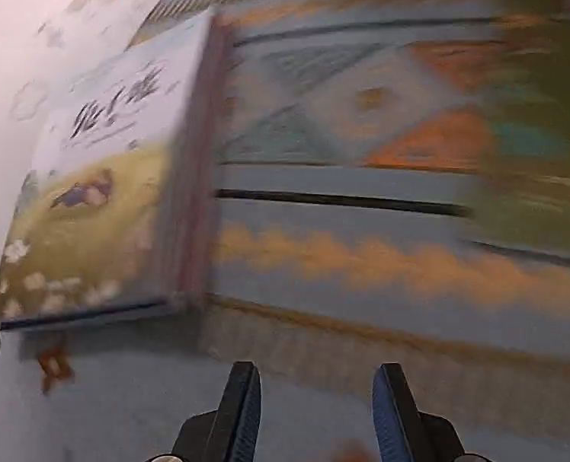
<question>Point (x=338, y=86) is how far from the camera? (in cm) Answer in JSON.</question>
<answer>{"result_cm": 25.7}</answer>
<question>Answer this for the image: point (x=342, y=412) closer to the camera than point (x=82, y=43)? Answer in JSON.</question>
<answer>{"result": true}</answer>
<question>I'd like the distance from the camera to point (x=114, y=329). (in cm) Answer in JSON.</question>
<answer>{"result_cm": 24.8}</answer>
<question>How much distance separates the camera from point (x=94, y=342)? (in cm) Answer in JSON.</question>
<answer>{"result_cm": 25.1}</answer>
